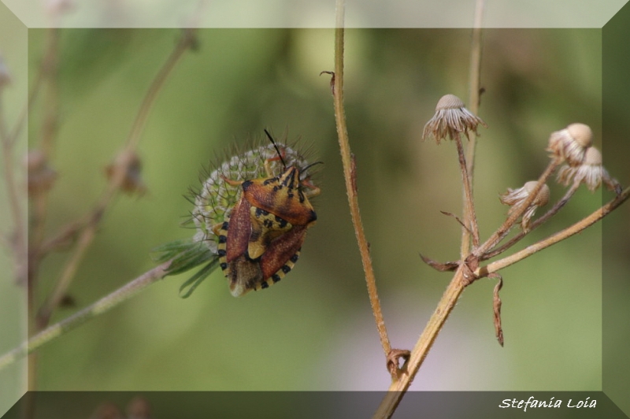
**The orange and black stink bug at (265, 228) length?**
1.4 centimetres

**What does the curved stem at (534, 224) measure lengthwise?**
1.0 centimetres

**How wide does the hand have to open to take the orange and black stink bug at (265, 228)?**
0.8 centimetres

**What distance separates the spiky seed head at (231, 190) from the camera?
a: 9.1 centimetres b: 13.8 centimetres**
a

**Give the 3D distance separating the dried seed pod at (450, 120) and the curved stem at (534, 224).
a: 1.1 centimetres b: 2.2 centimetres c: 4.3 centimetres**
a

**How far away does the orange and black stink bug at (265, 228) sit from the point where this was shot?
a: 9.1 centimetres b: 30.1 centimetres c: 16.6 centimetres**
a

